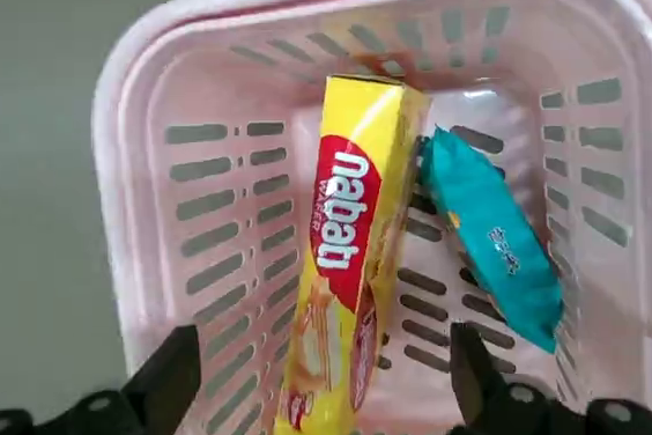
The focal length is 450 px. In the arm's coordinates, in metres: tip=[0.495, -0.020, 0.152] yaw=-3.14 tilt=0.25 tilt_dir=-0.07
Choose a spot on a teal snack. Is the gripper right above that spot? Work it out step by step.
Teal snack: at (471, 193)
Going straight down, the gripper lands at: (368, 271)
Error right in the picture ≈ 0.048 m
Error up in the picture ≈ 0.034 m
Picture right, in the arm's axes = (cos(yaw), sin(yaw)) = (cos(-3.14), sin(-3.14)) = (-1.000, -0.002)
Picture up, in the arm's axes = (-sin(yaw), cos(yaw)) = (0.002, -1.000)
Move = error right * picture right + error up * picture up = 0.048 * (-1.000, -0.002) + 0.034 * (0.002, -1.000) = (-0.048, -0.034) m
Goal = tip + move = (0.495, -0.020) + (-0.048, -0.034) = (0.447, -0.054) m
Length of the move = sqrt((-0.048)^2 + (-0.034)^2) = 0.059 m
Lined up (within 0.02 m)? 0.059 >= 0.02, so no
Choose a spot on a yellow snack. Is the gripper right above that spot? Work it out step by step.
Yellow snack: at (372, 115)
Going straight down, the gripper lands at: (368, 271)
Error right in the picture ≈ 0.004 m
Error up in the picture ≈ 0.076 m
Picture right, in the arm's axes = (cos(yaw), sin(yaw)) = (cos(-3.14), sin(-3.14)) = (-1.000, -0.002)
Picture up, in the arm's axes = (-sin(yaw), cos(yaw)) = (0.002, -1.000)
Move = error right * picture right + error up * picture up = 0.004 * (-1.000, -0.002) + 0.076 * (0.002, -1.000) = (-0.004, -0.076) m
Goal = tip + move = (0.495, -0.020) + (-0.004, -0.076) = (0.491, -0.096) m
Length of the move = sqrt((-0.004)^2 + (-0.076)^2) = 0.076 m
Lined up (within 0.02 m)? 0.076 >= 0.02, so no
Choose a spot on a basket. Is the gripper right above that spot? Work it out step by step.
Basket: at (553, 49)
Going straight down, the gripper lands at: (368, 271)
Error right in the picture ≈ 0.079 m
Error up in the picture ≈ 0.102 m
Picture right, in the arm's axes = (cos(yaw), sin(yaw)) = (cos(-3.14), sin(-3.14)) = (-1.000, -0.002)
Picture up, in the arm's axes = (-sin(yaw), cos(yaw)) = (0.002, -1.000)
Move = error right * picture right + error up * picture up = 0.079 * (-1.000, -0.002) + 0.102 * (0.002, -1.000) = (-0.079, -0.102) m
Goal = tip + move = (0.495, -0.020) + (-0.079, -0.102) = (0.416, -0.122) m
Length of the move = sqrt((-0.079)^2 + (-0.102)^2) = 0.129 m
Lined up (within 0.02 m)? 0.129 >= 0.02, so no
